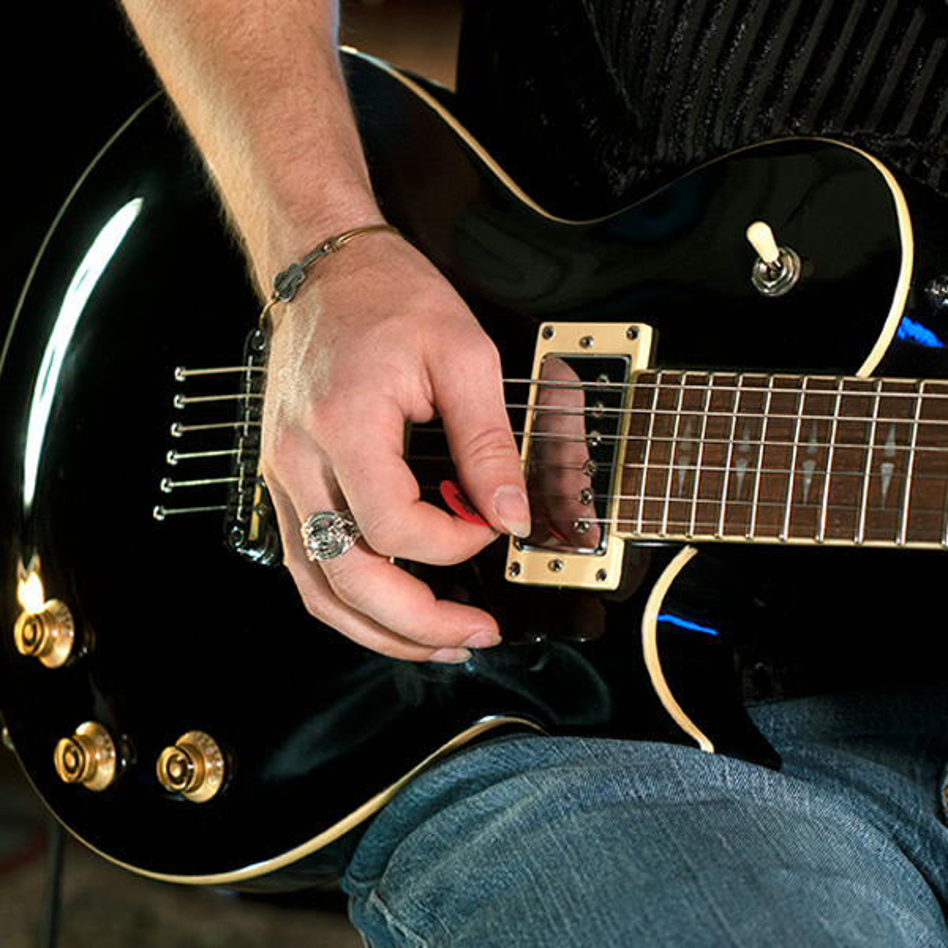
the silver ring with stone z-depth	57cm.
width across the silver ring with stone	2cm.
the fret near (773,458) len	5cm.
